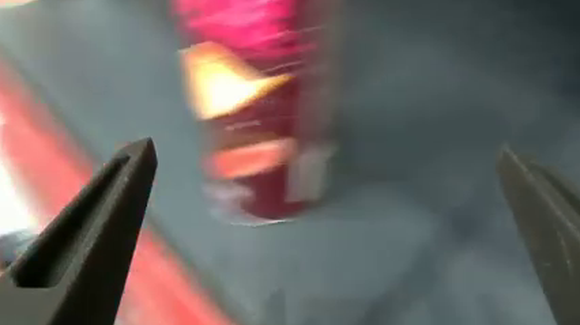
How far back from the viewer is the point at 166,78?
14.41 inches

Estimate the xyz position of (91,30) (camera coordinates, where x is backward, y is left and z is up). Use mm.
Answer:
(-414, 185, 124)

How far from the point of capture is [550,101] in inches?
12.63

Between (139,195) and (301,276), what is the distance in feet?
0.47

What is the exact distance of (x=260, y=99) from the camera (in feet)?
0.58

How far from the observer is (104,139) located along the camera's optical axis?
0.31 metres

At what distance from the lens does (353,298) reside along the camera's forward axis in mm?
225

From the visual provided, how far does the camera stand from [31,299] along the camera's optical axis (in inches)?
2.82

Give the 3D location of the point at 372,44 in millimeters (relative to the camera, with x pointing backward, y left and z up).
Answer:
(-388, -73, 105)

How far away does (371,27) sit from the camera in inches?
15.78

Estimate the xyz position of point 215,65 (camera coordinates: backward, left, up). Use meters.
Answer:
(-0.170, 0.028, 0.037)

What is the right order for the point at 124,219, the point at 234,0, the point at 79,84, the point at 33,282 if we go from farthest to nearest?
the point at 79,84
the point at 234,0
the point at 124,219
the point at 33,282

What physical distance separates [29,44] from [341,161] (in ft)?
1.01

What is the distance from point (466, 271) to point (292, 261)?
9.5 centimetres

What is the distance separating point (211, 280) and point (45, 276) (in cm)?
15.9

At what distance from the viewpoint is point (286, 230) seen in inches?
10.07

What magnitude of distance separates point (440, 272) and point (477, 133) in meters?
0.13

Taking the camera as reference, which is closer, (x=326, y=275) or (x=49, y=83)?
(x=326, y=275)

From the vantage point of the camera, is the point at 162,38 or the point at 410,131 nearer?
the point at 410,131

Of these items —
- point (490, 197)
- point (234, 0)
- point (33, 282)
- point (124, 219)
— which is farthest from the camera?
point (490, 197)

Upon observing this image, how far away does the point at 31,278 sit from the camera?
78 mm
